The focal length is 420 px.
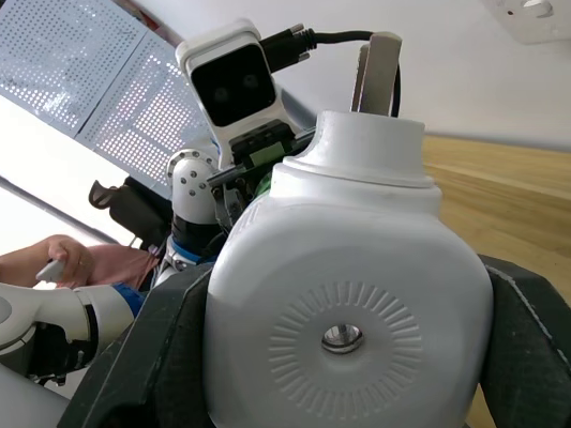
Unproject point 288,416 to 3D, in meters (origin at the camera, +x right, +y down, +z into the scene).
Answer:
(0.001, 0.041, 0.084)

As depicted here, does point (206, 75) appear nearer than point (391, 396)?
No

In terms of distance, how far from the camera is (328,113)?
3.37 inches

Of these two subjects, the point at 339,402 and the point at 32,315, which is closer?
the point at 339,402

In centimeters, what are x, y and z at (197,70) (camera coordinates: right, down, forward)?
(-4.7, -7.7, 23.1)

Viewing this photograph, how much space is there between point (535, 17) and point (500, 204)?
272 mm

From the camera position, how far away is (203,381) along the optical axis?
8.3 cm

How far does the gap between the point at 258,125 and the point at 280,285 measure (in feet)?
0.607

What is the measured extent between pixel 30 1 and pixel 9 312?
1172mm

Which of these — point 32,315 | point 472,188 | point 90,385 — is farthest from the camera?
point 472,188

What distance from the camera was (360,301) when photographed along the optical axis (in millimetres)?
79

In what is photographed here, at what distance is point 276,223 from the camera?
77 mm

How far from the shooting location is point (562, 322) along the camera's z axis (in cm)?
6.5

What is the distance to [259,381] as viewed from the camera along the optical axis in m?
0.082

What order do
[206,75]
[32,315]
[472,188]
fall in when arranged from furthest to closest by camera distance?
[472,188] > [32,315] > [206,75]

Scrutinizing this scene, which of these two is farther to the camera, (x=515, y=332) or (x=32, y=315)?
(x=32, y=315)

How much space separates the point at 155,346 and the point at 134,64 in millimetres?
1388

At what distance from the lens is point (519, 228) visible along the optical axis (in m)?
0.487

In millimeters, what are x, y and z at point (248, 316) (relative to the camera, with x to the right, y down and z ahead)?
(-7, 19, 79)

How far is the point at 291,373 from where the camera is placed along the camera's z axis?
82mm

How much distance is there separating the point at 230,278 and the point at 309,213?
0.061ft

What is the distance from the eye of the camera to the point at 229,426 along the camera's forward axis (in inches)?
3.31

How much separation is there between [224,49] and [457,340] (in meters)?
0.199
